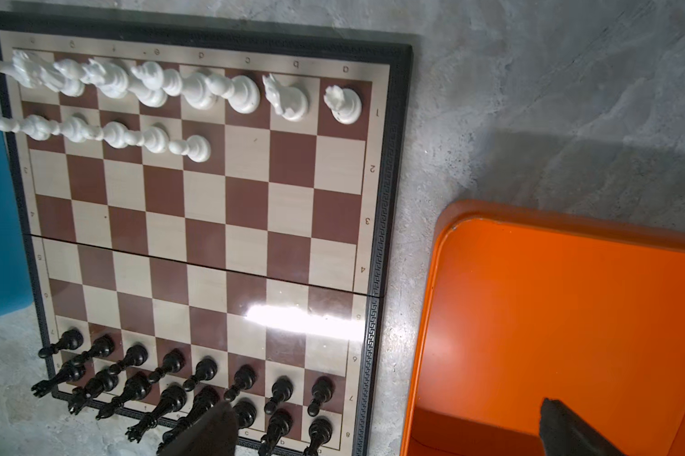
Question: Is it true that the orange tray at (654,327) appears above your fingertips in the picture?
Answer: yes

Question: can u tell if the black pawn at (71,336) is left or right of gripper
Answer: left

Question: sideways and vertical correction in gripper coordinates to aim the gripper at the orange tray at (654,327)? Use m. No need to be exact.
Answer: 0.17 m to the right, then 0.05 m down

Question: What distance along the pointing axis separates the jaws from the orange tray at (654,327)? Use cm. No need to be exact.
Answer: about 9 cm

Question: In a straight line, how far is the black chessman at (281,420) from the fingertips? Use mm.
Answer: about 178 mm

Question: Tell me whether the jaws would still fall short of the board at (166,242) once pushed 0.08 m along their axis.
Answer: yes

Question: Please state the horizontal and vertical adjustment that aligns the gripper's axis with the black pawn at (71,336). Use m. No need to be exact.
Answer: 0.25 m to the left, then 0.09 m down

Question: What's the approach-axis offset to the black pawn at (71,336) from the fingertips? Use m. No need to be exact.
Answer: about 0.13 m

